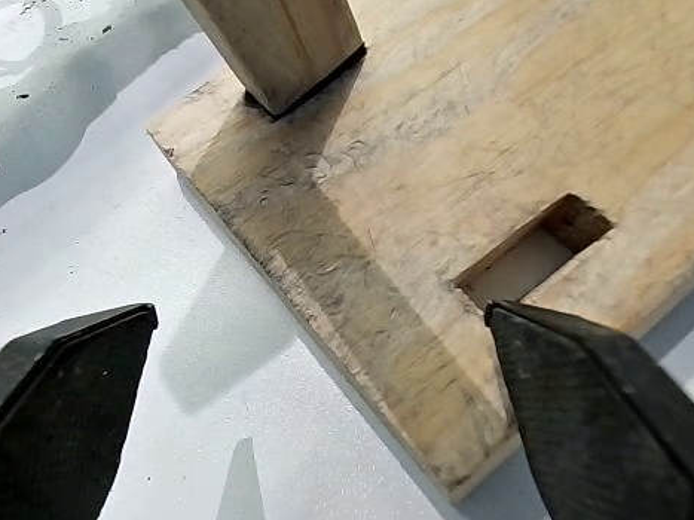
the surface at x=306, y=342 depth: 5 inches
the surface at x=51, y=88 depth: 9 inches
the surface at x=624, y=130 depth: 5 inches
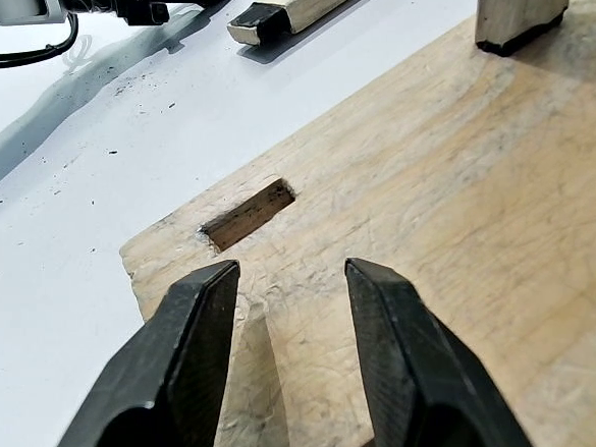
the surface at x=505, y=15 depth: 5 inches
the surface at x=96, y=348 depth: 5 inches
the surface at x=537, y=270 depth: 4 inches
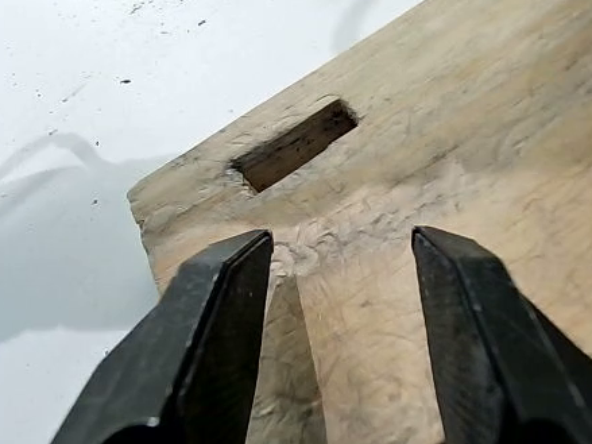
the surface at x=178, y=161 depth: 6 inches
the surface at x=140, y=332 depth: 3 inches
the surface at x=53, y=204 depth: 7 inches
